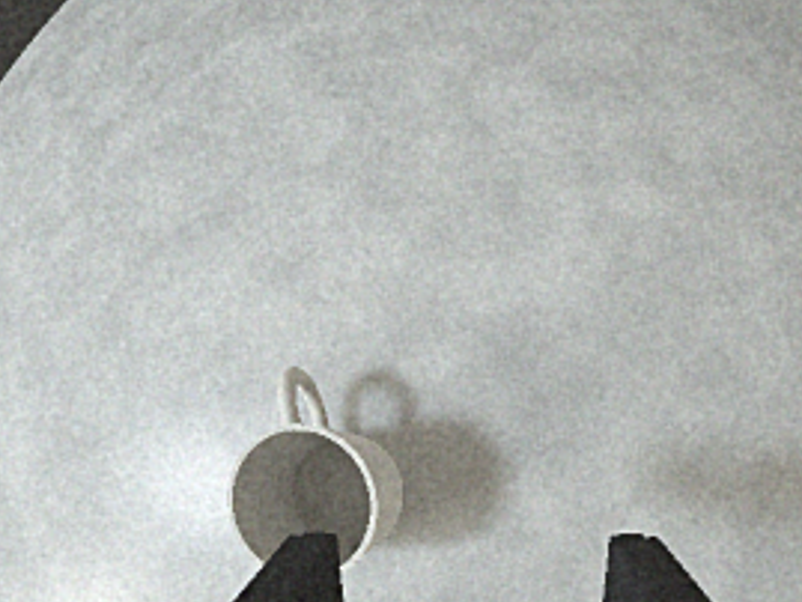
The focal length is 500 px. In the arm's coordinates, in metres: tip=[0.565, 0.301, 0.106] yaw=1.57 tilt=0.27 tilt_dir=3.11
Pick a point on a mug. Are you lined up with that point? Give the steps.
Mug: pixel (311, 481)
Spot straight below the gripper: (471, 504)
Error right in the image: about -0.104 m
Error up in the image: about 0.013 m
Image right, in the arm's axes = (cos(yaw), sin(yaw)) = (cos(1.57), sin(1.57)) = (0.001, 1.000)
Image up, in the arm's axes = (-sin(yaw), cos(yaw)) = (-1.000, 0.001)
Move = error right * image right + error up * image up = -0.104 * (0.001, 1.000) + 0.013 * (-1.000, 0.001) = (-0.013, -0.104) m
New position = tip + move = (0.565, 0.301) + (-0.013, -0.104) = (0.552, 0.197) m
Length of the move = sqrt((-0.013)^2 + (-0.104)^2) = 0.105 m
Lined up (within 0.02 m)? 0.105 >= 0.02, so no
